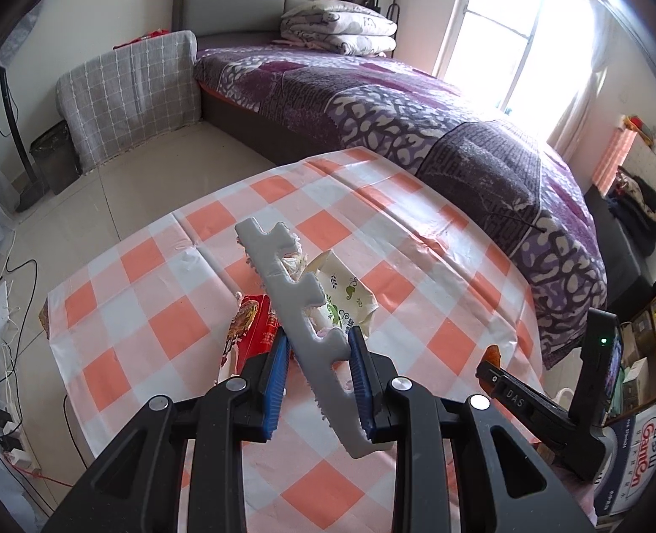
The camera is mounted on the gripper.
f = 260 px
What's the z-distance of the grey checked cushion at [130, 93] from the camera?
Options: 116.8 cm | 68.8 cm | 198.5 cm
68.8 cm
What depth does the camera see the crushed paper cup at [345, 300] at?
Options: 12.3 cm | 5.9 cm | 25.6 cm
25.6 cm
For the peel at [493, 355] and the point at [191, 91], whose distance to the camera is larger?
Options: the point at [191, 91] | the peel at [493, 355]
the point at [191, 91]
Quick one: depth of the purple-patterned bed at [409, 110]?
Options: 54.1 cm | 117.9 cm
54.1 cm
What distance separates the red wrapper at [252, 326] from the peel at [493, 355]?
Options: 5.3 cm | 2.4 cm | 25.3 cm | 11.6 cm
25.3 cm
